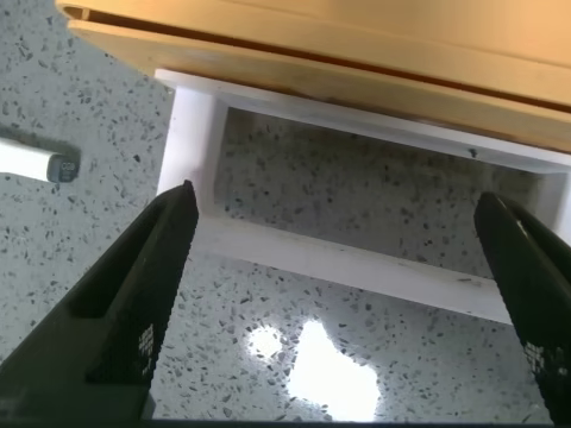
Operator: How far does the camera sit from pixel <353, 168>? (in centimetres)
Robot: 16.8 centimetres
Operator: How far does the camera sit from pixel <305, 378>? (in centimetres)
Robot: 17.6 centimetres
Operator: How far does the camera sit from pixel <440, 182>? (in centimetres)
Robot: 16.3 centimetres
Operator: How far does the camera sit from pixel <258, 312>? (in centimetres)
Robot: 17.8 centimetres
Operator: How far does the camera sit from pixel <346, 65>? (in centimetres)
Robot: 9.3 centimetres
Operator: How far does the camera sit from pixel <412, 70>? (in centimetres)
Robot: 8.8 centimetres
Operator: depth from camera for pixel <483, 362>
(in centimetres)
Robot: 16.5 centimetres
